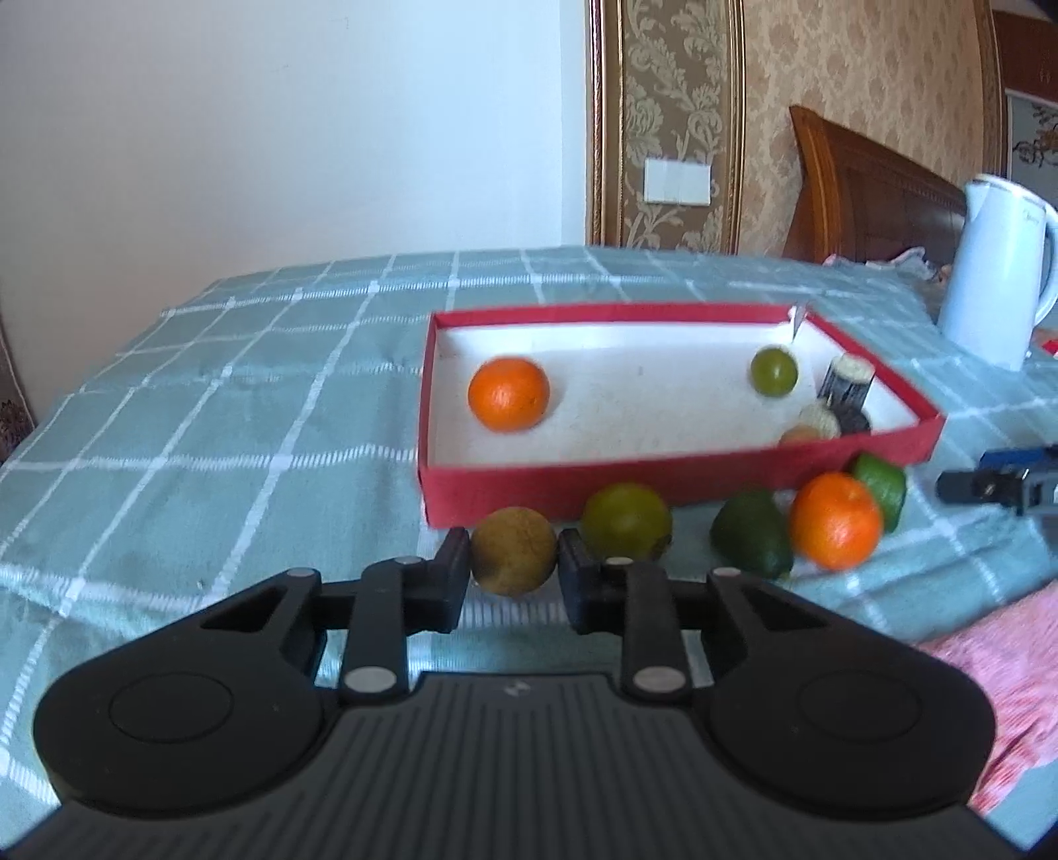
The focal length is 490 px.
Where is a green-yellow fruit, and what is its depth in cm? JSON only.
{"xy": [626, 521], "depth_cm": 17.5}
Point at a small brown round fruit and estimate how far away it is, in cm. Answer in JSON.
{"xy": [513, 550], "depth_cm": 13.8}
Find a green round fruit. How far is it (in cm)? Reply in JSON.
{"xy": [772, 372], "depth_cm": 29.2}
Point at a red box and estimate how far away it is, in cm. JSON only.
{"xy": [595, 486], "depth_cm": 19.8}
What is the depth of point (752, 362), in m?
0.306
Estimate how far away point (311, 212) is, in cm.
76.8
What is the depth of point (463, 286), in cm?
52.2
